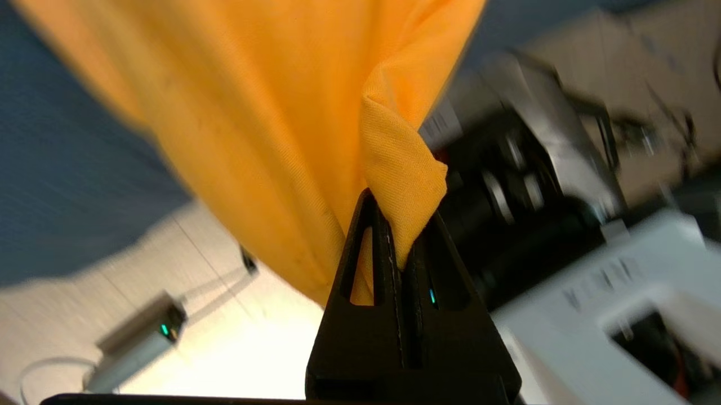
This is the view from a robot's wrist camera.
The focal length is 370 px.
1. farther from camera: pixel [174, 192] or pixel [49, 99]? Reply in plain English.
The more distant is pixel [174, 192].
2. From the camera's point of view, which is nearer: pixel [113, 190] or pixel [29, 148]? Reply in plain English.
The nearer one is pixel [29, 148].
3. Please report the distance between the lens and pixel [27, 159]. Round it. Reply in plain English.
I'd estimate 17 centimeters.
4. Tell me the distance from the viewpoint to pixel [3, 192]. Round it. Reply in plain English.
Roughly 17 centimeters from the viewpoint.
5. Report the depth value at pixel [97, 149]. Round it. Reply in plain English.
Around 17 centimeters.
